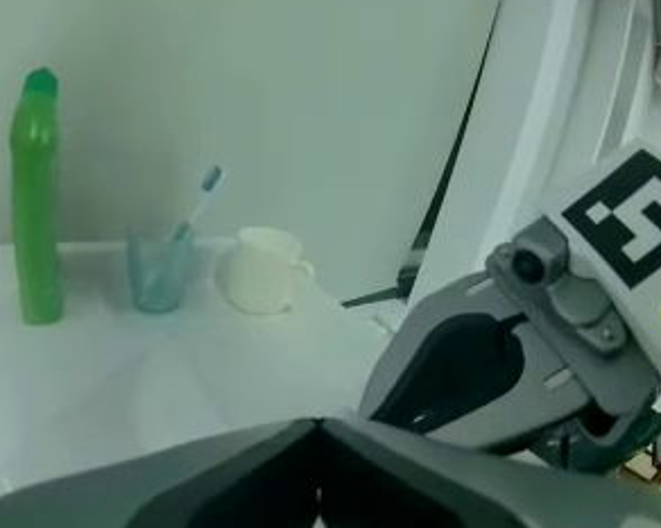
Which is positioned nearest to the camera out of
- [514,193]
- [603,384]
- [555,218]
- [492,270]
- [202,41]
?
[603,384]

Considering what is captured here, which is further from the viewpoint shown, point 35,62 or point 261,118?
point 261,118

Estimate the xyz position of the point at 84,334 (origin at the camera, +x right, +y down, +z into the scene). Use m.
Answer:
(-0.256, 0.074, 0.306)

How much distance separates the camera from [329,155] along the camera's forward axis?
31.29 inches

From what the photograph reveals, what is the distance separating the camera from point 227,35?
52.0cm

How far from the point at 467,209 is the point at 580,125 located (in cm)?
109.3

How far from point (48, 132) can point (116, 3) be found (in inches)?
13.28

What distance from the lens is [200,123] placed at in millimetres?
570

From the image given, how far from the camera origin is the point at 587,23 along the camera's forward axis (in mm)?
1327

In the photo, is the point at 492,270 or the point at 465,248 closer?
the point at 492,270

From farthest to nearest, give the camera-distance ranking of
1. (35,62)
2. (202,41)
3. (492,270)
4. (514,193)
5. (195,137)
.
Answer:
(514,193)
(195,137)
(202,41)
(35,62)
(492,270)

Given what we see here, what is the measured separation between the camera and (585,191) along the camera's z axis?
0.466ft

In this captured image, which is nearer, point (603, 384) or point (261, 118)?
point (603, 384)

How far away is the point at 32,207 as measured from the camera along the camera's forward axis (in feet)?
0.769

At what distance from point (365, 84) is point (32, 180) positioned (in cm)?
72.5

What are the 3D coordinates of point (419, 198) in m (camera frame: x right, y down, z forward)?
(0.302, -0.222, 1.121)

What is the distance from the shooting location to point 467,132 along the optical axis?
3.539ft

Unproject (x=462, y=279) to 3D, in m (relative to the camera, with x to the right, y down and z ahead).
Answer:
(0.077, 0.009, 0.190)

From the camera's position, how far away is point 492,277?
0.178 meters

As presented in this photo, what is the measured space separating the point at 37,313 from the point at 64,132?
324 millimetres

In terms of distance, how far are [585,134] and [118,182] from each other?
205.0 centimetres

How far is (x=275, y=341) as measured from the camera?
0.404m

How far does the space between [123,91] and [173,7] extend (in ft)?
0.524
